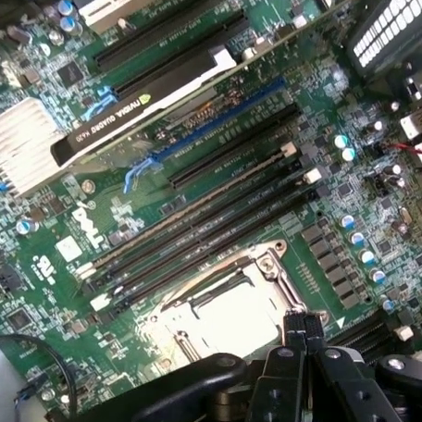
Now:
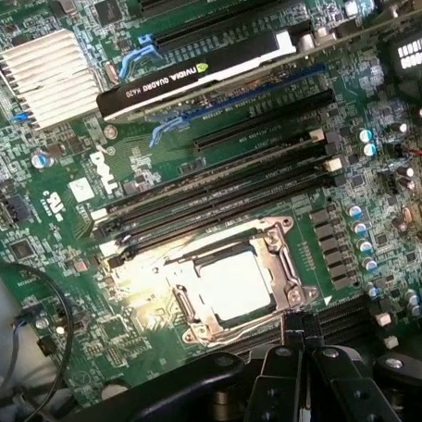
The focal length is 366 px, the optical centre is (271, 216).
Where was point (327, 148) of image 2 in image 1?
[301, 160]
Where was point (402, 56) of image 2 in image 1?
[359, 55]
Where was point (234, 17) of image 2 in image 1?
[185, 53]
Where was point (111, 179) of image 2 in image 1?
[96, 233]
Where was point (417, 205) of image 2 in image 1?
[415, 204]
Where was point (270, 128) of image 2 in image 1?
[244, 153]
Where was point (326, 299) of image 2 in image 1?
[339, 321]
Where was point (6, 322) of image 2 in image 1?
[11, 398]
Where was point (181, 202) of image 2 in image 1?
[168, 243]
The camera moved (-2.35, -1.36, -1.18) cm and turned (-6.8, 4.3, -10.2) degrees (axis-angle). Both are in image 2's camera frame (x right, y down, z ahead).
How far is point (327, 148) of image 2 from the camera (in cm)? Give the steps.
Same point in image 1: (301, 160)
Lens distortion: small
With the camera's turn undone = (301, 160) rotated by (6.8, -4.3, 10.2) degrees = (288, 119)
Parallax in x = 288 − 327 = -39 px
Pixels from centre = 288 − 271 = 17 px
Depth = (focal length × move right − pixels from centre × move ahead) / parallax = (366 × (-2.35) − 17 × (-1.18)) / (-39) = (-860.1 − (-20.06)) / (-39) = -840.04 / (-39) = 21.5 cm
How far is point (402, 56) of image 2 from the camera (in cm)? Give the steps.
Same point in image 1: (359, 55)
Lens distortion: small
With the camera's turn undone = (359, 55) rotated by (6.8, -4.3, 10.2) degrees = (367, 21)
Parallax in x = 367 − 402 = -35 px
Pixels from centre = 367 − 271 = 96 px
Depth = (focal length × move right − pixels from centre × move ahead) / parallax = (366 × (-2.35) − 96 × (-1.18)) / (-35) = (-860.1 − (-113.28)) / (-35) = -746.82 / (-35) = 21.3 cm
